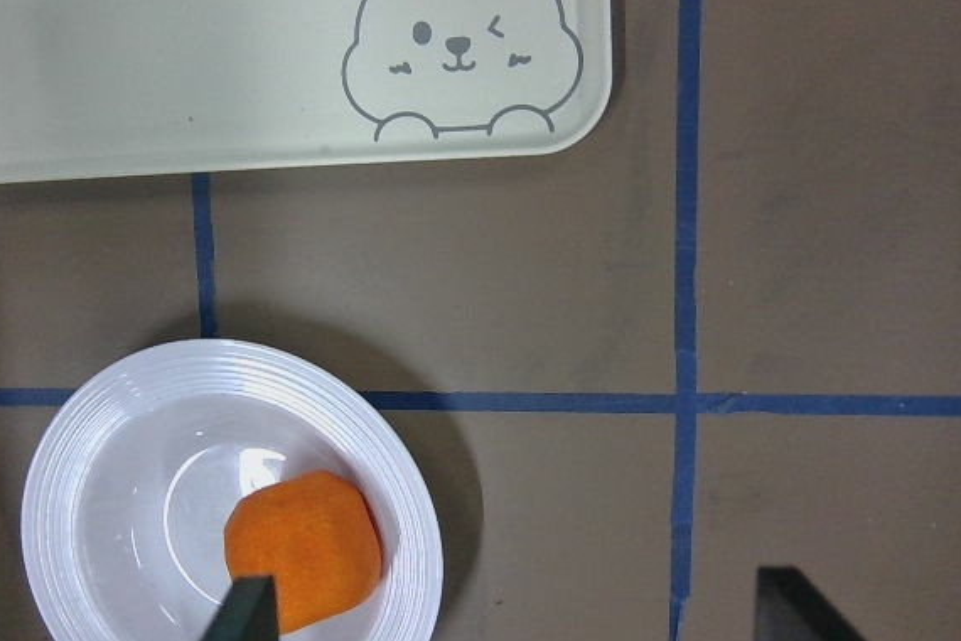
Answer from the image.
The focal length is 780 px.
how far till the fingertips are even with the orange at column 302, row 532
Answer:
Approximately 197 mm.
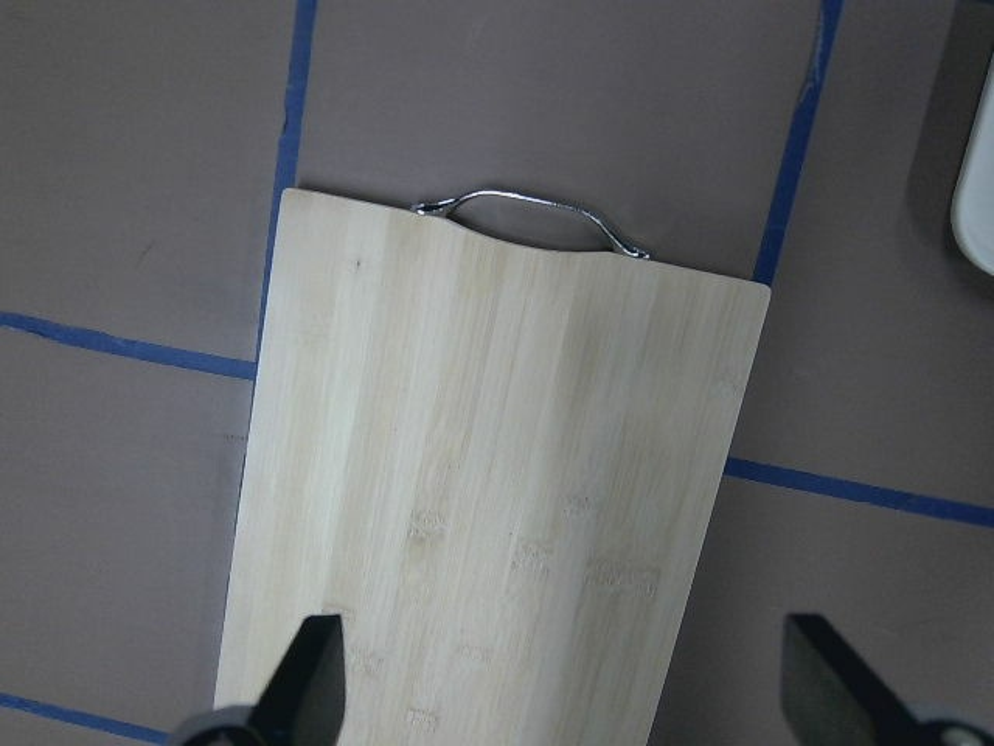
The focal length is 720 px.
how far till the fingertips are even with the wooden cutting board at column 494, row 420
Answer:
Approximately 205 mm.
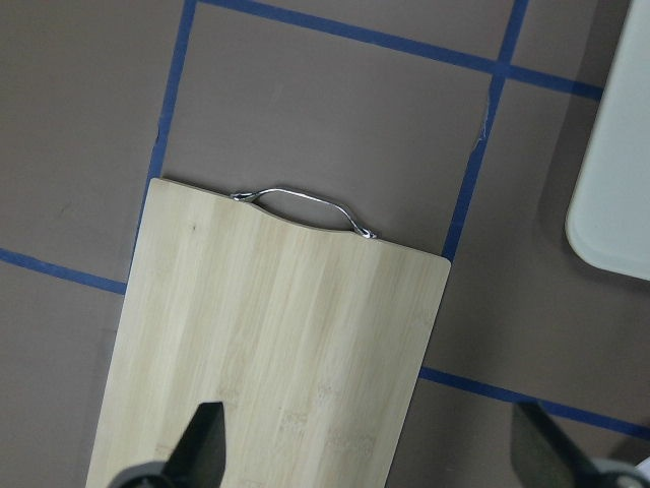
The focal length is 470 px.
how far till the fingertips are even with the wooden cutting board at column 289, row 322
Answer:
Approximately 207 mm.
